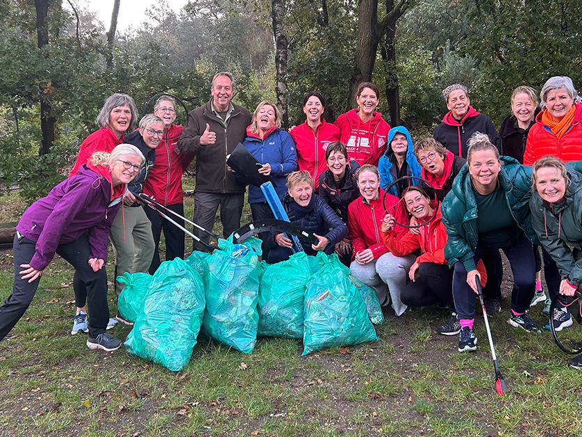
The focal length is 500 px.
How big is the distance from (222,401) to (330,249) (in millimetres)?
1542

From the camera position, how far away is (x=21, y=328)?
449 cm

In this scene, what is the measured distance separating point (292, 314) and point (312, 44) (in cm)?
820

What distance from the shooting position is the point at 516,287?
12.0ft

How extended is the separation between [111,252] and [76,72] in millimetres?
2649

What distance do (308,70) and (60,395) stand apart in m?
7.61

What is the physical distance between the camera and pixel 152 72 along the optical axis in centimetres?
793

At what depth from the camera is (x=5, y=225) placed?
7248 mm

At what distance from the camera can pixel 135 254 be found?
170 inches

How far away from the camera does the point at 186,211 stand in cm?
852

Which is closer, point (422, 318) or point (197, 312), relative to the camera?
point (197, 312)

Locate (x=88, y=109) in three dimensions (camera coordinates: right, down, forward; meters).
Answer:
(-2.84, -1.54, 7.16)

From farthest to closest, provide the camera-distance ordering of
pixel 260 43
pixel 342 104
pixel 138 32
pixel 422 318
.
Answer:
pixel 138 32
pixel 260 43
pixel 342 104
pixel 422 318

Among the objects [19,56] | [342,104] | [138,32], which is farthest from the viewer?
[138,32]

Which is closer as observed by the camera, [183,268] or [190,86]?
[183,268]

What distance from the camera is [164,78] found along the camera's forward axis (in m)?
7.94

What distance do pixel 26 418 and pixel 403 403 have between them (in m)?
2.19

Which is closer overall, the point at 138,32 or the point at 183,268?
the point at 183,268

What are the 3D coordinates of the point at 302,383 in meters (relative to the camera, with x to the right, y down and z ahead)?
(0.08, 1.05, 3.28)

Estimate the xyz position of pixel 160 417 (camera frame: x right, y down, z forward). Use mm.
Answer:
(-733, 1119, 2971)

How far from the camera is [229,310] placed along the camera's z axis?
3590 mm

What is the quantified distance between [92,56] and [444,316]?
632 centimetres

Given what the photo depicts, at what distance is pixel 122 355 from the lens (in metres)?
3.77
